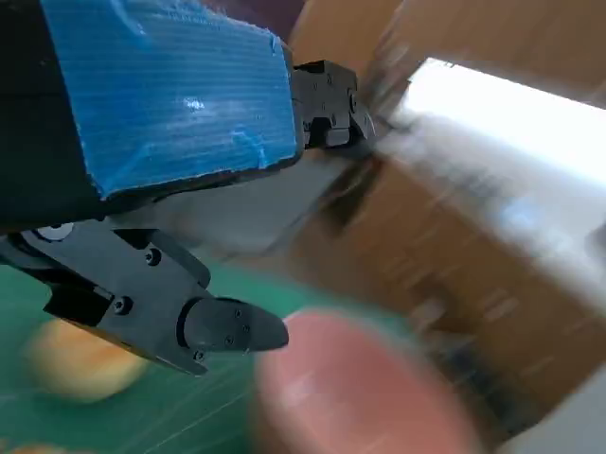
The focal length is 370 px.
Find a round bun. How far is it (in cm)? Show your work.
Position in the image: (80, 355)
Edges: (29, 344), (126, 388)
Size in pixels = sqrt((126 - 29)^2 + (388 - 344)^2) = 107 px
Physical size: about 8.6 cm
Depth = focal length * physical size / size in pixels = 370 * 8.6 / 107 = 29.7 cm
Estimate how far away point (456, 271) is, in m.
2.070
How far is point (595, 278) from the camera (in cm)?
158.6
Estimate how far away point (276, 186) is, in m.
1.037
